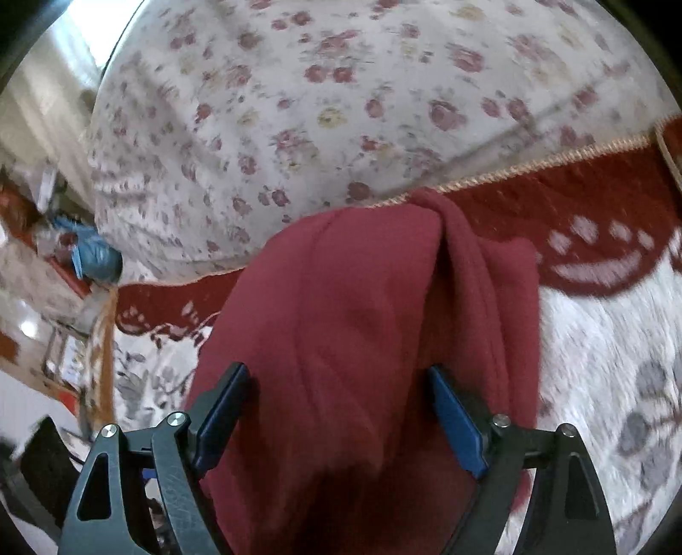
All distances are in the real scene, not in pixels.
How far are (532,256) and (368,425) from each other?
130 mm

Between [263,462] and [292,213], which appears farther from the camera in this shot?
[292,213]

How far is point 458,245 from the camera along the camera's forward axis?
125 millimetres

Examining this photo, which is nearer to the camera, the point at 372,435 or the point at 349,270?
the point at 372,435

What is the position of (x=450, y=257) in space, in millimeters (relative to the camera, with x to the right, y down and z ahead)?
(60, -19, 128)

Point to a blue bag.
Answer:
(93, 255)

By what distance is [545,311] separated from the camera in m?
0.114

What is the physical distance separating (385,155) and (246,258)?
25.8 centimetres

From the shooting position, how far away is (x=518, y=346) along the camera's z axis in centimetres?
10.1

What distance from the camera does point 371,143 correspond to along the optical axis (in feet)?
0.688

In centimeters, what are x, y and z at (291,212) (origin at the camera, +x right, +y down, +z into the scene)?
(-5.3, -9.4, 29.3)

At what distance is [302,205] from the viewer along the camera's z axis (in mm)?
282

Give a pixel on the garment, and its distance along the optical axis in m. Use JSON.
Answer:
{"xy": [341, 333], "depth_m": 0.111}

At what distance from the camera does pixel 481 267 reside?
0.117 metres

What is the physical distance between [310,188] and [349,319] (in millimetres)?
197

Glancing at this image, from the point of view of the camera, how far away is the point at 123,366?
0.434 meters

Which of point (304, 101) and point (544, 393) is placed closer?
point (544, 393)

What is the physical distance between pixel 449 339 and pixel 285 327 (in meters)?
0.078

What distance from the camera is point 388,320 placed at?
0.359 feet
